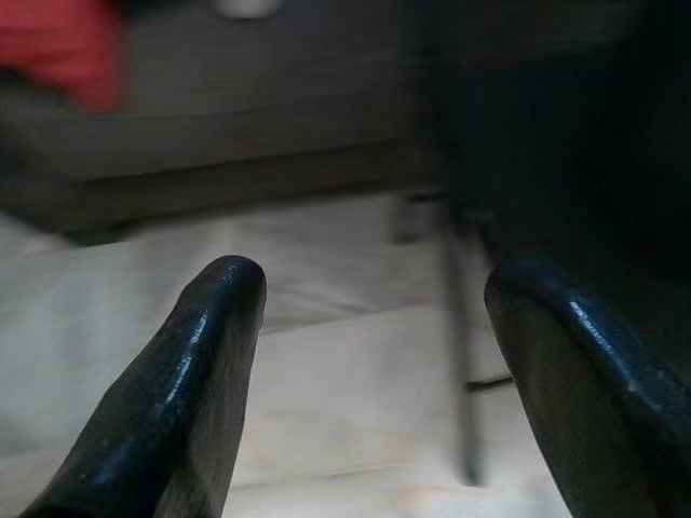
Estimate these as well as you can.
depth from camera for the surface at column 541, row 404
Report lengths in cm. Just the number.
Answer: 8.1
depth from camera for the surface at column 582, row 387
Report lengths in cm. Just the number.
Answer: 6.6
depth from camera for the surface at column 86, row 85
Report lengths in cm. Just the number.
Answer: 52.9
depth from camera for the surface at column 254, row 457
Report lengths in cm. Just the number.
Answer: 68.2
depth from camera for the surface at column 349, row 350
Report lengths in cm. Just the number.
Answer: 76.5
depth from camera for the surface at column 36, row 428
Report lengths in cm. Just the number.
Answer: 78.4
